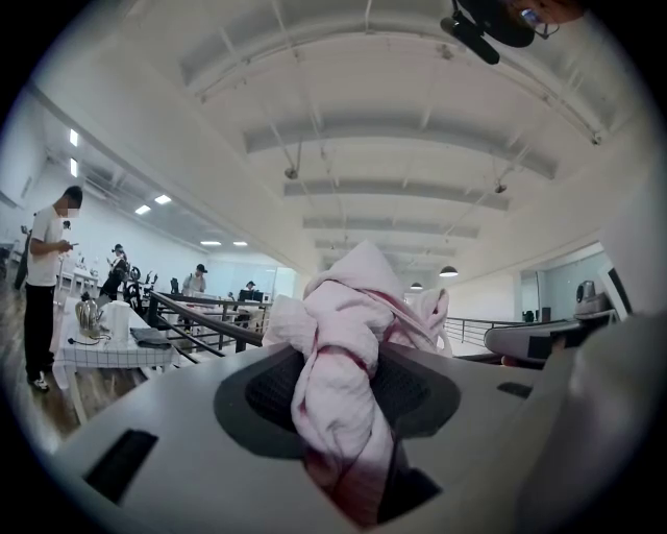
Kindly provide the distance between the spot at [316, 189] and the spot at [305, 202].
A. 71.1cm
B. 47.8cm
A.
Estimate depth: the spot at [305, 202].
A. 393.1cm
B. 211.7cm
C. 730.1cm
A.
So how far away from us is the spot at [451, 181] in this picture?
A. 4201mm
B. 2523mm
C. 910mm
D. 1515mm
B.
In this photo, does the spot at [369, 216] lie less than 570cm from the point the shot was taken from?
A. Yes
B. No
A.
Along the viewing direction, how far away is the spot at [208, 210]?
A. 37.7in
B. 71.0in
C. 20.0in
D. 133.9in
B.
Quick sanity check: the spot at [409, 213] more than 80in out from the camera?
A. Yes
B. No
A.
